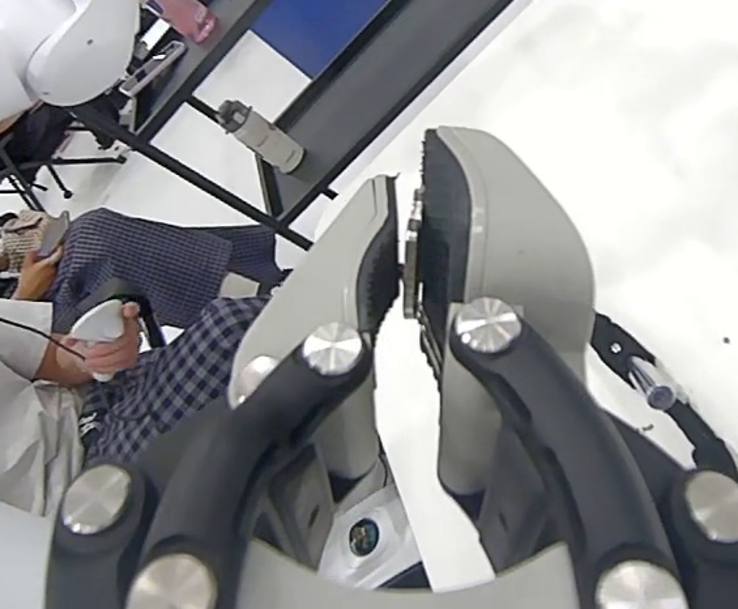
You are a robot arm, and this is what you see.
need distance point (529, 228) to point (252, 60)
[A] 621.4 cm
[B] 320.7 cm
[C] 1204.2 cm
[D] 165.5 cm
[B] 320.7 cm
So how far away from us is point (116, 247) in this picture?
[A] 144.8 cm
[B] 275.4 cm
[A] 144.8 cm
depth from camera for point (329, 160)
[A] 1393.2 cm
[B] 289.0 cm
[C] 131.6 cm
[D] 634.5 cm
[C] 131.6 cm
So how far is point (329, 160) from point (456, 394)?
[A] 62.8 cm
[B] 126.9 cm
[B] 126.9 cm
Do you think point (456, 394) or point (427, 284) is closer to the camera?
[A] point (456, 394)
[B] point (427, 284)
[A] point (456, 394)
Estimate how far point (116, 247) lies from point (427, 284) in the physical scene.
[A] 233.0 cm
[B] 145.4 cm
[B] 145.4 cm
